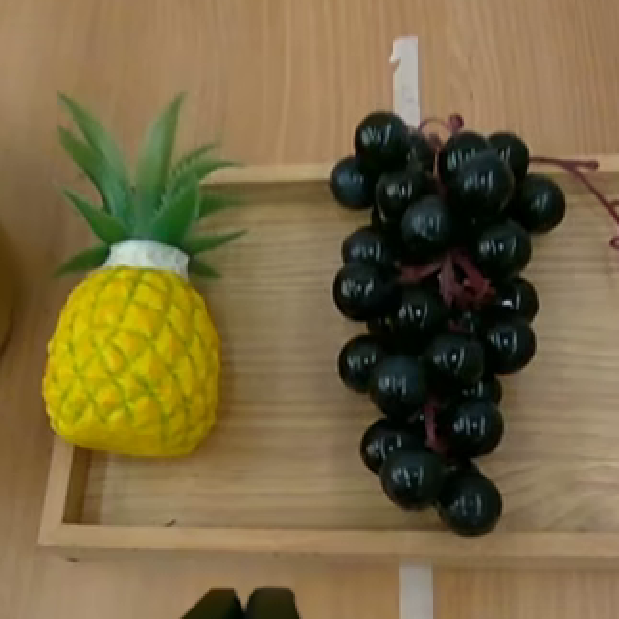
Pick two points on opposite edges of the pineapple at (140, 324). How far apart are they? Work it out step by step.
Real size: about 12.5 cm
Edges: (132, 454), (155, 121)
Apparent size = sqrt((155 - 132)^2 + (454 - 121)^2) = 334 px
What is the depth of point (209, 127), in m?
0.348
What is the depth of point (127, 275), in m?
0.253
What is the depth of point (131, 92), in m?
0.360
